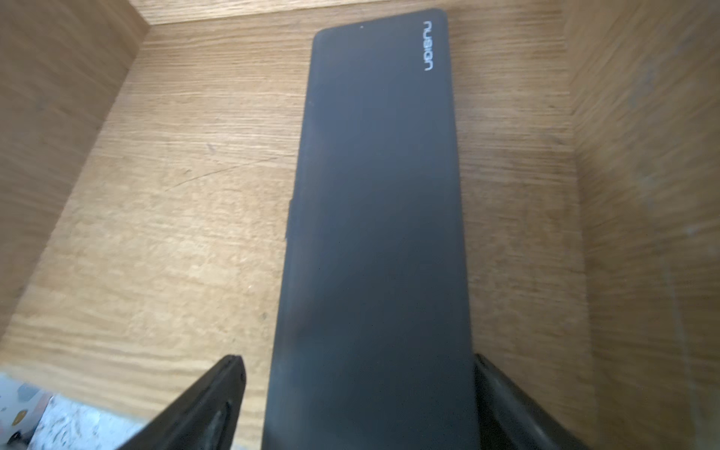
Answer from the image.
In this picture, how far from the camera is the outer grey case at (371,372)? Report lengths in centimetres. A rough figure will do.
about 8 cm

